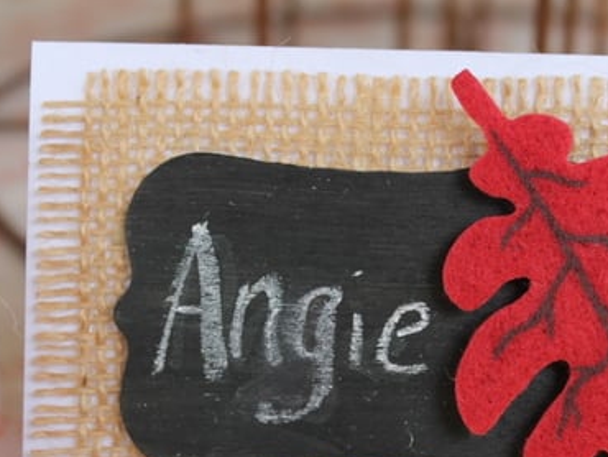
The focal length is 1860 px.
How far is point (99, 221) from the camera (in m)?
0.24
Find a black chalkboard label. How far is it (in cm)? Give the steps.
Pixel: (303, 319)
Endpoints: (132, 276), (562, 382)
Span in the image = √((562 − 132)² + (382 − 276)²) = 443 px
Real span ≈ 5.7 cm
Depth = focal length × real span ÷ span in the image = 1860 × 5.7 ÷ 443 = 23.9 cm
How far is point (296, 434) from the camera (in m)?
0.24
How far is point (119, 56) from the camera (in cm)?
24.3
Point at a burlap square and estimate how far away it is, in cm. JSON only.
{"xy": [301, 135], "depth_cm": 24.2}
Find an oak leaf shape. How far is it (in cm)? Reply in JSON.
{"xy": [592, 318], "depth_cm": 23.2}
